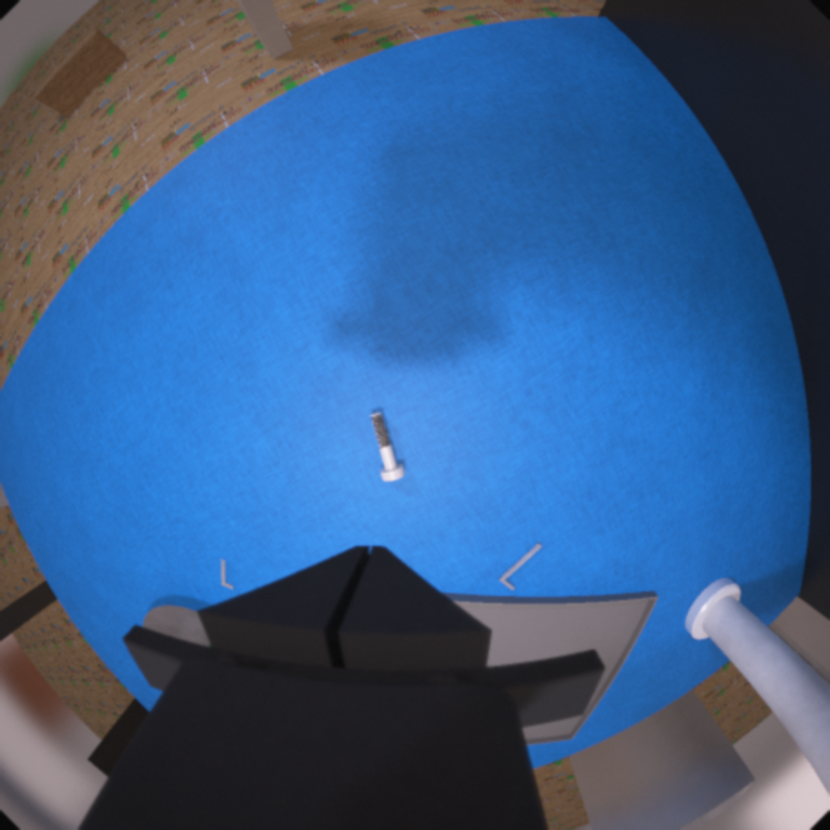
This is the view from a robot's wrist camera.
how much do we shift the wrist sideways to center the fingers on the hex key at (515, 566)
No need to be exact.
Answer: Approximately 10 cm to the right.
How far is the spot at pixel (193, 341) from where the fingertips are? No need to be exact.
Answer: Around 28 cm, I'd say.
How far left or right of the fingertips is the spot at pixel (343, 138)? No need to be exact.
Answer: From here, 5 cm to the left.
What distance lies between the bolt at (387, 451) and the tips of the gripper? No need to be exact.
Answer: 18 cm from the fingertips.
Tell me whether the hex key at (515, 566) is above or below the gripper axis in the wrist view, and how far. No need to be exact.
Answer: Should be 13 cm down.
Should the gripper go up or down in the onboard camera view so it's aimed squarely at the spot at pixel (343, 138)?
Answer: It has to go up to point at the spot at pixel (343, 138).
Which horizontal and vertical shift centers the end effector on the spot at pixel (258, 119)? No need to be exact.
Answer: Just 14 cm to the left and 31 cm up.
